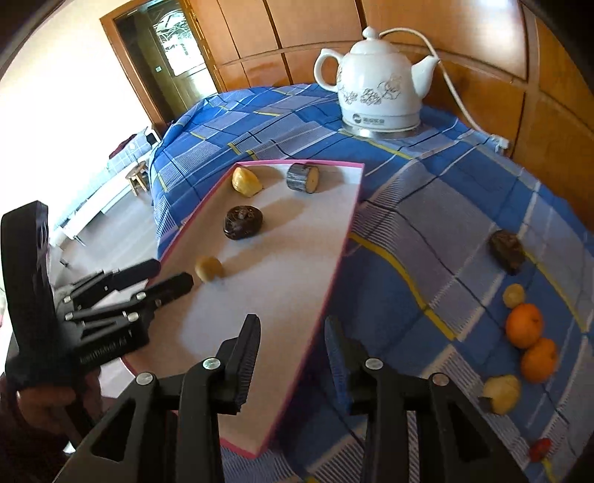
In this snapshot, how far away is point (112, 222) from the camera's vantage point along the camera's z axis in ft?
5.40

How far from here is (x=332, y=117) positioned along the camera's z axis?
1.322 ft

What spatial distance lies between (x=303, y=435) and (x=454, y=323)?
15.2 cm

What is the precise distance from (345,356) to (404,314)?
10.9 centimetres

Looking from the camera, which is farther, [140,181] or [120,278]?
[140,181]

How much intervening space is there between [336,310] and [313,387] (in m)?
0.07

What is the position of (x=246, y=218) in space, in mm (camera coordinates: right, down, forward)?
(-49, -45, 241)

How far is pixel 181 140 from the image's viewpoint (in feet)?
1.97

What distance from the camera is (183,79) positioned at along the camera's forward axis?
8.960ft

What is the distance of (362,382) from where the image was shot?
70mm

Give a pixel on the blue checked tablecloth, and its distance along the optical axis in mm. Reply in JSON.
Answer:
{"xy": [408, 230], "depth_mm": 197}

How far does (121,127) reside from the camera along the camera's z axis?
1.69 m

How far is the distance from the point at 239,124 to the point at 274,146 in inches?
9.86

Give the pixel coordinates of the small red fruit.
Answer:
(540,449)

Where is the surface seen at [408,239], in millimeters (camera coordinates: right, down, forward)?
(108, -19, 193)

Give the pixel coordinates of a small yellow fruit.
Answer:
(513, 295)

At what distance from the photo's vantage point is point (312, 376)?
0.504 ft

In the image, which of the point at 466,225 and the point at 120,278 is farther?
the point at 466,225

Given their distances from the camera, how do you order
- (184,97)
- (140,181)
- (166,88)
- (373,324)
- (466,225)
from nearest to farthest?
(373,324) → (466,225) → (140,181) → (166,88) → (184,97)

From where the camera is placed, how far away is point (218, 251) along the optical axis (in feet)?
0.84
